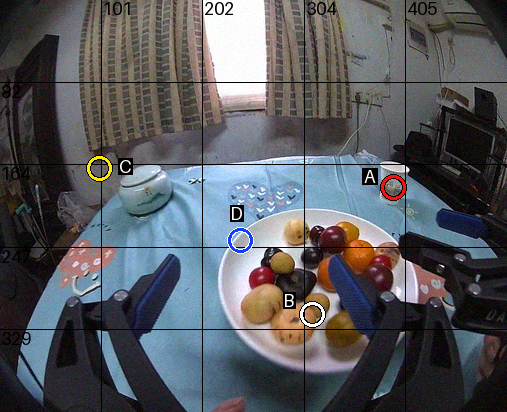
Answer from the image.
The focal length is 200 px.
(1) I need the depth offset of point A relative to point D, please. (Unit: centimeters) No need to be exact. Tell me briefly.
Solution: 7 cm farther.
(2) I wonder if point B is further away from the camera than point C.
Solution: no
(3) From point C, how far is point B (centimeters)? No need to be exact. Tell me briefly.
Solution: Best guess: 139 cm.
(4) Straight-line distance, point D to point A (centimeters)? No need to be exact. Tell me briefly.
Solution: 34 cm or so.
